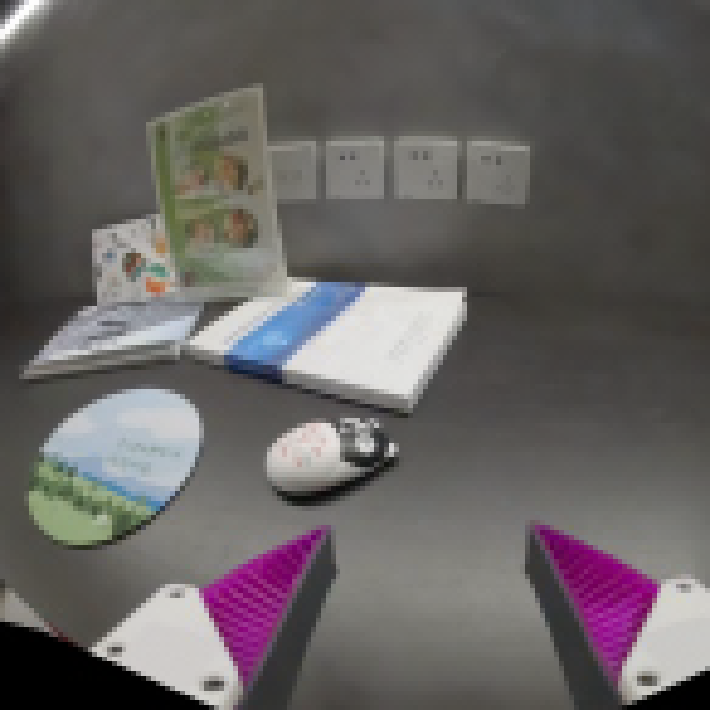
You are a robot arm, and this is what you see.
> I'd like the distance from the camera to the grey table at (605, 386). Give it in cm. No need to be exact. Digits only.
41
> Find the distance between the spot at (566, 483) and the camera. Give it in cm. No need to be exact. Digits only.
30
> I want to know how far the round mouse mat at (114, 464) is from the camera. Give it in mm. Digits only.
354
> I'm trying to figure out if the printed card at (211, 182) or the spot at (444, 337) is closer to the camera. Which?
spot at (444, 337)
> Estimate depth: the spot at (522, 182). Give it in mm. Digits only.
534
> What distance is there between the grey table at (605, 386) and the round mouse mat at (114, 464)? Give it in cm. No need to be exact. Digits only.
52
